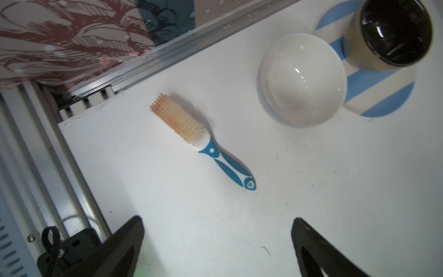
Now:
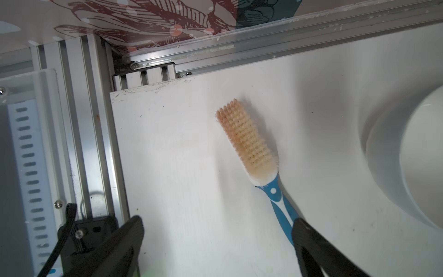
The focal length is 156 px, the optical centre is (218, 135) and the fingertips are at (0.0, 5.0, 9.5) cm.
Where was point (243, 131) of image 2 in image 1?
[173, 113]
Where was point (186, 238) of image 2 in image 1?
[159, 217]
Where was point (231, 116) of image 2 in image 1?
[161, 106]
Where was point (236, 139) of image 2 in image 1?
[170, 121]
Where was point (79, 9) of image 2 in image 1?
[11, 63]
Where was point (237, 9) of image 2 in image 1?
[148, 32]
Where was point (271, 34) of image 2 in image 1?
[185, 43]
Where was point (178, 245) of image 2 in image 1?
[154, 226]
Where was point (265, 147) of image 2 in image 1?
[192, 119]
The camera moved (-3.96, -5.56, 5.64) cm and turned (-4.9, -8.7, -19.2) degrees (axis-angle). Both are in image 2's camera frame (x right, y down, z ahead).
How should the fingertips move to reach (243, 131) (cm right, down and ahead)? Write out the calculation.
Same point in image 1: (173, 113)
Lens distortion: small
With the camera's turn undone = (173, 113) rotated by (4.9, 8.7, 19.2) degrees = (208, 91)
Shift in y = 91 − 131 = -40 px
Pixels from centre = 91 − 135 = -44 px
Depth = (focal length × move down − pixels from centre × move ahead) ÷ shift = (156 × (-5.56) − (-44) × 5.64) ÷ (-40) = (-867.36 − (-248.16)) ÷ (-40) = -619.2 ÷ (-40) = 15.5 cm
Right of the camera = (x − centre x) × depth ÷ focal length = (243 − 218) × 15.5 ÷ 156 = 2.5 cm
Down from the camera = (y − centre y) × depth ÷ focal length = (131 − 135) × 15.5 ÷ 156 = -0.4 cm
Offset = (right, down, depth) − fingertips = (2.5, -0.4, 15.5) − (0.0, 5.0, 9.5) = (2.5, -5.4, 6.0) cm
Would closing now pinch that exact spot? no
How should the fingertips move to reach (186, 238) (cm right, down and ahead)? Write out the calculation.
Same point in image 1: (159, 217)
Lens distortion: small
With the camera's turn undone = (159, 217) rotated by (4.9, 8.7, 19.2) degrees = (167, 179)
Shift in y = 179 − 238 = -59 px
Pixels from centre = 179 − 135 = 44 px
Depth = (focal length × move down − pixels from centre × move ahead) ÷ shift = (156 × (-5.56) − 44 × 5.64) ÷ (-59) = (-867.36 − 248.16) ÷ (-59) = -1115.52 ÷ (-59) = 18.9 cm
Right of the camera ≈ -4.0 cm
Down from the camera ≈ 11.7 cm
Offset = (right, down, depth) − fingertips = (-4.0, 11.7, 18.9) − (0.0, 5.0, 9.5) = (-4.0, 6.7, 9.4) cm
Would closing now pinch that exact spot? no
